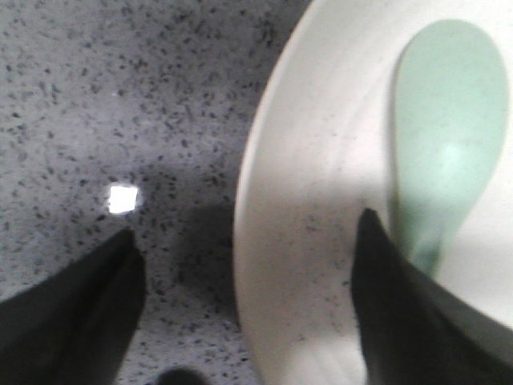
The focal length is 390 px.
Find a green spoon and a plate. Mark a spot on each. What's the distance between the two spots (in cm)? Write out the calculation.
Green spoon: at (451, 91), depth ≈ 11.9 cm
Plate: at (317, 162), depth ≈ 12.9 cm
Offset across the image ≈ 4.4 cm
Depth offset = 12.9 - 11.9 = 1.0 cm
Total distance = √(offset across the image² + depth offset²) = √(4.4² + 1.0²) = 4.5 cm
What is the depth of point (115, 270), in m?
0.094
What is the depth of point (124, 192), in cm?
13.3
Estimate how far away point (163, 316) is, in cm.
13.8
